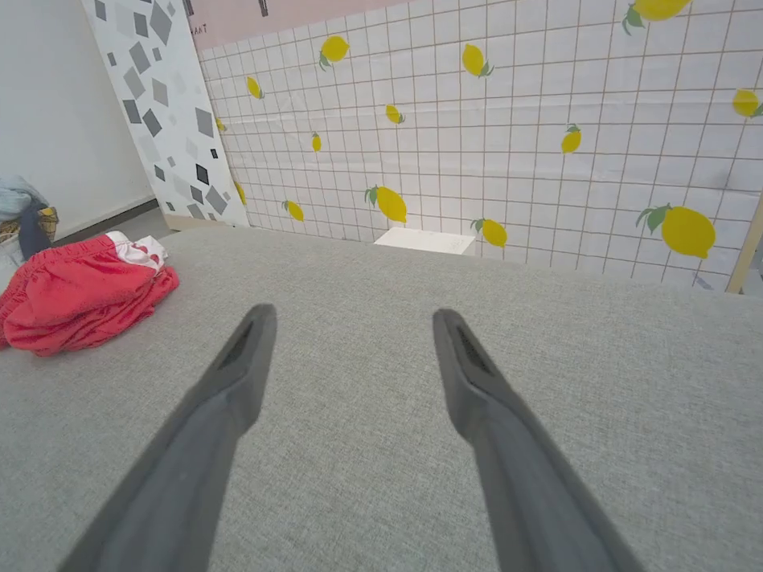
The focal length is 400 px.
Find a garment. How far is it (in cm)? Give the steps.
Position in the image: (90, 285)
Endpoints: (58, 247), (85, 348)
Span in the image = sqrt((85 - 58)^2 + (348 - 247)^2) = 105 px
Actual span ≈ 9.4 cm
Distance = focal length * actual span / span in the image = 400 * 9.4 / 105 = 35.8 cm
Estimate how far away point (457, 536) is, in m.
0.172
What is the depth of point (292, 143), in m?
1.074
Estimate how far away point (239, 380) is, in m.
0.082
